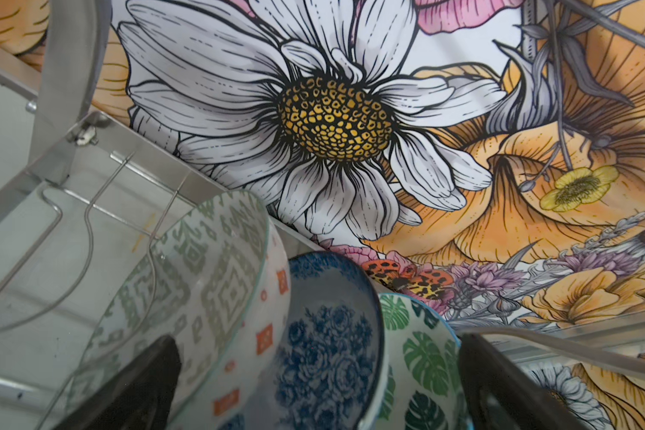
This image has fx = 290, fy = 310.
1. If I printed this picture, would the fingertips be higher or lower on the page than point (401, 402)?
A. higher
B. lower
A
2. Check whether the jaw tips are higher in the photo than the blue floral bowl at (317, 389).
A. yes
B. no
A
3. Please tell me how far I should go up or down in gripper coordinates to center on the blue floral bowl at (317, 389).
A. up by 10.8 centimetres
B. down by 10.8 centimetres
B
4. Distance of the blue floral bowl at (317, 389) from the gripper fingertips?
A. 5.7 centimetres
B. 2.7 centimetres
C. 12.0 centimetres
C
